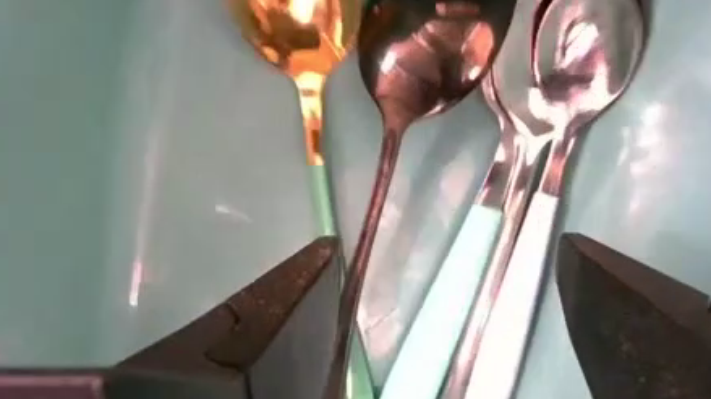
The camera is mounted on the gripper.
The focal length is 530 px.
1. does the tool need to go right to center on the metal spoon located at (588, 31)
Answer yes or no.
yes
2. how far away is the metal spoon located at (588, 31) from the camera in this shot
Give it in inches. Number only.
6.2
3. On the wrist camera, does the arm need to shift up or down to be pointed dead at the metal spoon located at (588, 31)?
up
